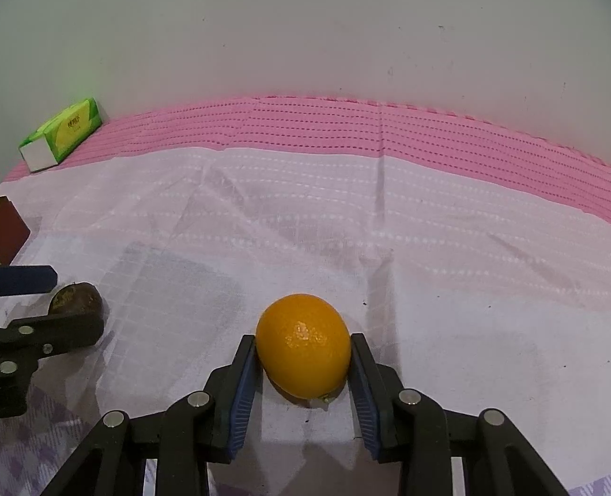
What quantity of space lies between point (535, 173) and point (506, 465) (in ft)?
1.00

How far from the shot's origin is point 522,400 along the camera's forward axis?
9.5 cm

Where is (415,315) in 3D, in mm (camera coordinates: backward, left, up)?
(-130, -53, -31)

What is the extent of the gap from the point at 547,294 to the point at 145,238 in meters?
0.27

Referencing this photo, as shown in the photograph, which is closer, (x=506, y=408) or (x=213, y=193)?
(x=506, y=408)

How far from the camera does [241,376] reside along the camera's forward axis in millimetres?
87

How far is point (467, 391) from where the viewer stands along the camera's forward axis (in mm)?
103

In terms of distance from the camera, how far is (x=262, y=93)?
34.5 cm

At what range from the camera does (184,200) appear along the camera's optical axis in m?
0.20

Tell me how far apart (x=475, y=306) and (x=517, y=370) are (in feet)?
0.14

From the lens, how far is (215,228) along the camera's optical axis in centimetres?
17.9

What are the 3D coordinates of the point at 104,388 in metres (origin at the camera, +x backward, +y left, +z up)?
(-0.105, 0.100, -0.067)

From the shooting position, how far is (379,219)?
178 mm

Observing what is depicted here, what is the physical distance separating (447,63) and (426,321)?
321 millimetres

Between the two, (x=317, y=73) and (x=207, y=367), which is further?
(x=317, y=73)

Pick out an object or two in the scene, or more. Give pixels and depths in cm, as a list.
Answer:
- orange (304, 344): 9.6 cm

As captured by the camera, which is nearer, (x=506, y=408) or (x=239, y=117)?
(x=506, y=408)

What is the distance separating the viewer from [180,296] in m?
0.14
